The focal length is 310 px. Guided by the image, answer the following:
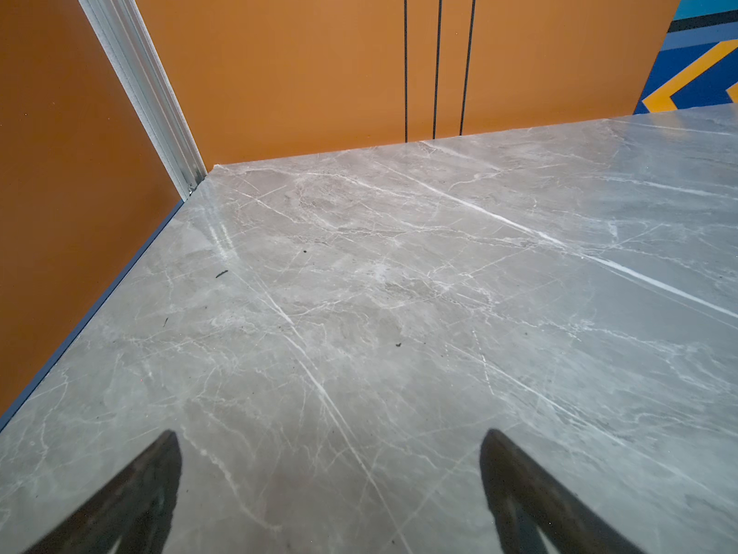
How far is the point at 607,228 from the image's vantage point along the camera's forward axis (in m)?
0.27

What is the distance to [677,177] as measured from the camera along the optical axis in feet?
1.01

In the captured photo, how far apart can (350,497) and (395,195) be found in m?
0.26

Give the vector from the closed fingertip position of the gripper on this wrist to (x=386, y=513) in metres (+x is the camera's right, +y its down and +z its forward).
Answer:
(0.019, 0.052, 0.053)

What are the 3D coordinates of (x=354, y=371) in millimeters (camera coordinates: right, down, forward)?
(-10, 55, 197)

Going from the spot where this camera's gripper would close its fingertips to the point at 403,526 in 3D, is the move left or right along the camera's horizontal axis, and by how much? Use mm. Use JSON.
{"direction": "right", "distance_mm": 27}

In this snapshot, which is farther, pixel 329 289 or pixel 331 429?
pixel 329 289

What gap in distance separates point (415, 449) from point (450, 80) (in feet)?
1.32

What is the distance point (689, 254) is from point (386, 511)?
0.848 ft

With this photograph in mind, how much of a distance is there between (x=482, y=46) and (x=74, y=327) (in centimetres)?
53.3

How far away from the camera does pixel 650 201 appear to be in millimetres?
288

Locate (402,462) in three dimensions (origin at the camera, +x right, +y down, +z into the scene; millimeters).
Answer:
(16, 87, 161)

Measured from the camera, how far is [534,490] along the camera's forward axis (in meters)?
0.08

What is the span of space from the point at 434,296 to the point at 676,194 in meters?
0.23

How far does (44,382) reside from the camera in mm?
206

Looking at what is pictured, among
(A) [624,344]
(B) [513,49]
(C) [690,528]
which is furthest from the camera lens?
(B) [513,49]

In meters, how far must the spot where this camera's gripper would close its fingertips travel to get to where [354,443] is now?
0.08

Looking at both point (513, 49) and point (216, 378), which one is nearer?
point (216, 378)

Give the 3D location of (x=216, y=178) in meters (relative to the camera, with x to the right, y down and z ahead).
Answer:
(-0.216, -0.129, 0.413)

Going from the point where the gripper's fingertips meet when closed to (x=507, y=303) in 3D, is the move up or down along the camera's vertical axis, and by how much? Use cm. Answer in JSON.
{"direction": "up", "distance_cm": 3.3}

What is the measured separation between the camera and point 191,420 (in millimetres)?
181

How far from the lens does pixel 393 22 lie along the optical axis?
14.32 inches

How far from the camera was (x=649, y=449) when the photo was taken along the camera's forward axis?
0.530ft

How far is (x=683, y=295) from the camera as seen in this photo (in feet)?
0.72

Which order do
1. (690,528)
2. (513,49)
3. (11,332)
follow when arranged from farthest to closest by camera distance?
(513,49), (11,332), (690,528)

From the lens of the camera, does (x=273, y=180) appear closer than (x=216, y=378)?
No

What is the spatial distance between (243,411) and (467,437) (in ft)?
0.42
